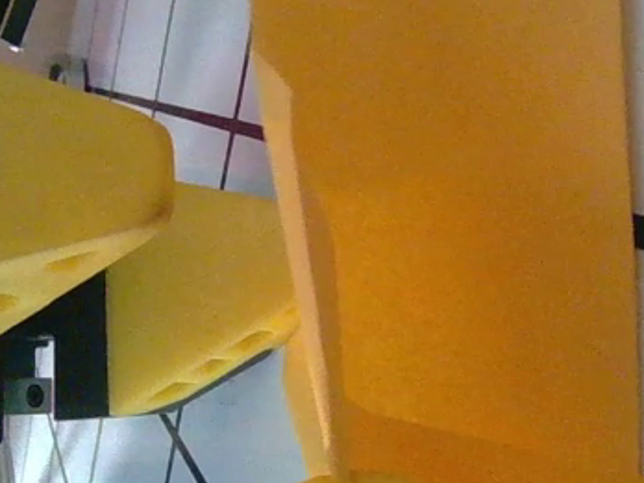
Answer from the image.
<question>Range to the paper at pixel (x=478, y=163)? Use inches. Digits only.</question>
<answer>4.4</answer>
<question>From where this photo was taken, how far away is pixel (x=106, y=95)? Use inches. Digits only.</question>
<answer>16.1</answer>
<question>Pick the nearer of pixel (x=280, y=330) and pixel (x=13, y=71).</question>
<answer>pixel (x=13, y=71)</answer>
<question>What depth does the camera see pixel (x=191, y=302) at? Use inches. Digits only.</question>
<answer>6.2</answer>
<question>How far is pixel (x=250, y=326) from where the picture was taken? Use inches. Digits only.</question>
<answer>5.9</answer>
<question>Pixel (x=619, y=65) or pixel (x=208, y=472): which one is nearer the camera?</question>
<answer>pixel (x=619, y=65)</answer>
